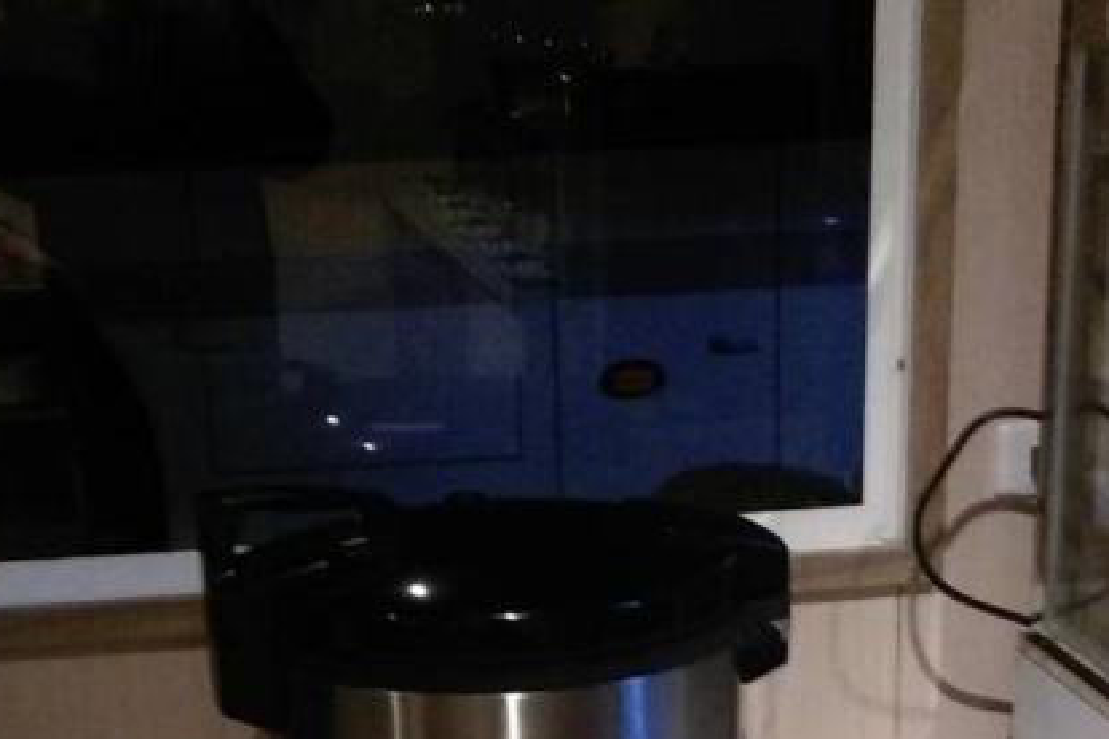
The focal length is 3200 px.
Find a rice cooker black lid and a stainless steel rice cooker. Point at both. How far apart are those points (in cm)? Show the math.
Rice cooker black lid: pixel (537, 595), depth ≈ 235.0 cm
Stainless steel rice cooker: pixel (494, 729), depth ≈ 234.9 cm
Gap across the image ≈ 10.3 cm
Depth gap = 235.0 − 234.9 = 0.1 cm
Straight-line distance = √(gap across the image² + depth gap²) = √(10.3² + 0.1²) = 10.3 cm
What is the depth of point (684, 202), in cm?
296.9
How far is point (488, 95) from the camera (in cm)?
289.0
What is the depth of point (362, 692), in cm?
235.8
